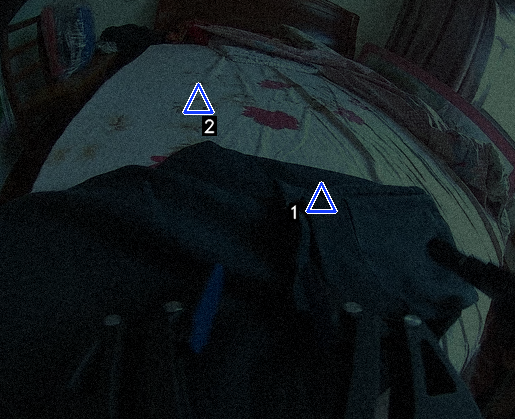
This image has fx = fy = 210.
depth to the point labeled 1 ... 19.4 cm
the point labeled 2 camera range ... 33.9 cm
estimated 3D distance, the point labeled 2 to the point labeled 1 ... 29.2 cm
